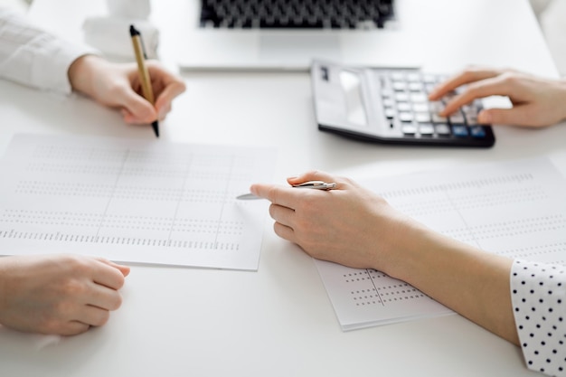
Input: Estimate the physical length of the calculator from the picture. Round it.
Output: about 0.19 meters
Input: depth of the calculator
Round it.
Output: about 0.84 meters
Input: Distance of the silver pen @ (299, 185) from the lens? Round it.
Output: about 0.75 meters
